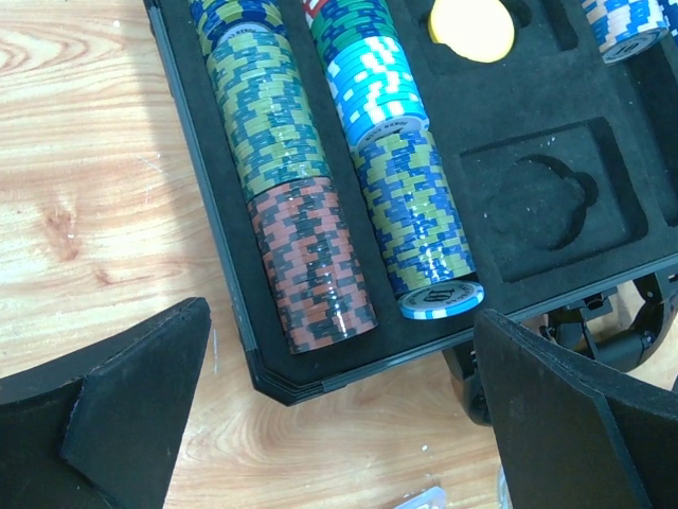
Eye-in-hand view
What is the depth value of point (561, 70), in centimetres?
23.9 centimetres.
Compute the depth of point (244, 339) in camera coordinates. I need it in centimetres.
18.7 centimetres.
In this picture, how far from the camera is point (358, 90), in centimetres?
20.1 centimetres.
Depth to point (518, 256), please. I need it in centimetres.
23.0 centimetres.
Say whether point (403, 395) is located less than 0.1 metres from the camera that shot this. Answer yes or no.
No.
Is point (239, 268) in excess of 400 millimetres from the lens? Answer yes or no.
No.
